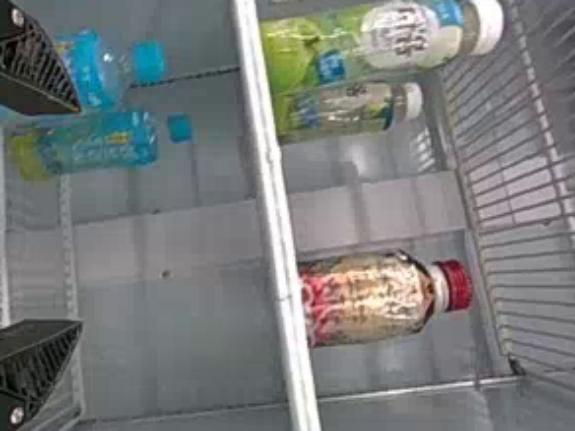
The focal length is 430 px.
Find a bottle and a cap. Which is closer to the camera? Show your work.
Bottle: at (373, 294), depth ≈ 30.2 cm
Cap: at (146, 52), depth ≈ 34.8 cm
Depths: 30.2 < 34.8
Closer: bottle
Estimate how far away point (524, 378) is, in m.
0.506
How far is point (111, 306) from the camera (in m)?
0.616
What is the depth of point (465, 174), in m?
0.577
